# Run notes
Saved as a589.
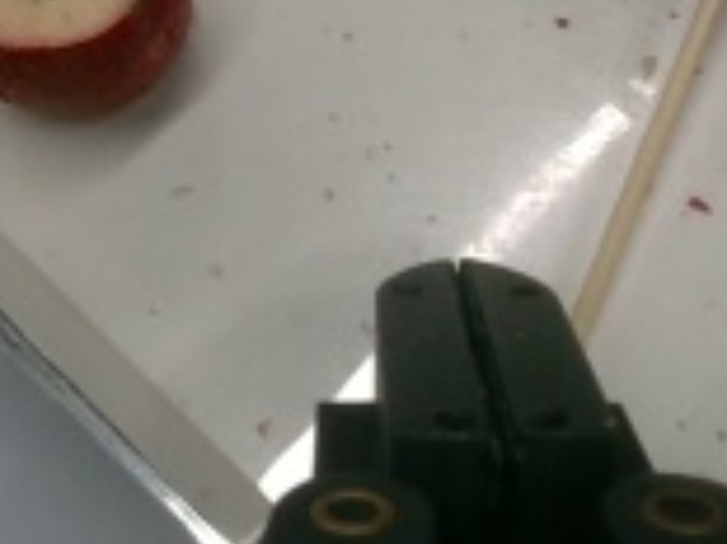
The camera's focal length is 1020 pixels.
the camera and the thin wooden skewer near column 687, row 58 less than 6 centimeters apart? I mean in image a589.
Nope.

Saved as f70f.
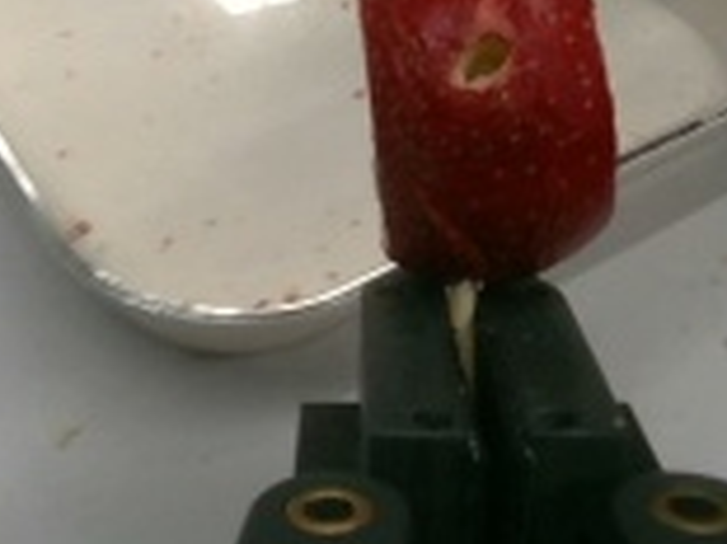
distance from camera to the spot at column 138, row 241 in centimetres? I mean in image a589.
12.1

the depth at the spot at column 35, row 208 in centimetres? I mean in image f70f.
14.2

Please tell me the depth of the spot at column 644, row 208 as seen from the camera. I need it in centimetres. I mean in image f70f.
18.5

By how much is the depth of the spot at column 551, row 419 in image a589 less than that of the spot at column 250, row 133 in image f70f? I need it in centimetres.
10.3

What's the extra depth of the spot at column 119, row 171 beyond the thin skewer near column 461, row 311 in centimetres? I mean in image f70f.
7.4

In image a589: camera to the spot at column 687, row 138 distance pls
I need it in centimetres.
12.9

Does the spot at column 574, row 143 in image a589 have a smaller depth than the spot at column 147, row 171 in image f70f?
Yep.

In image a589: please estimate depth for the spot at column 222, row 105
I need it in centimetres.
12.9

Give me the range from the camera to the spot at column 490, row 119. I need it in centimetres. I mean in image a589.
12.9

